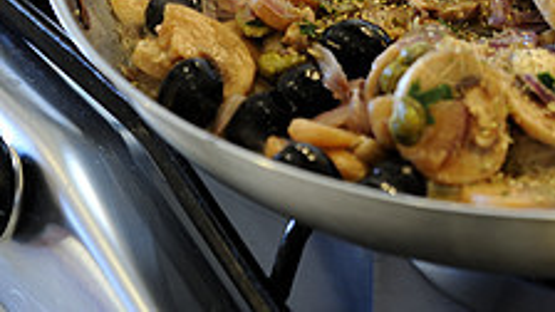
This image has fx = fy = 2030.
- Find the distance between the spot at <159, 206> and the camera. Give it in cm. Digits only.
= 51.3
- Tell me if the browned mushroom slice at <454, 115> is nearer to the camera than 30 cm.
= no
- Estimate the real-world distance between the spot at <122, 201> and the browned mushroom slice at <454, 115>. Give it in cm. Digits only.
= 9.4
- how far is the spot at <80, 172> from the spot at <179, 16> in real life
Give it in cm. Digits only.
= 4.7
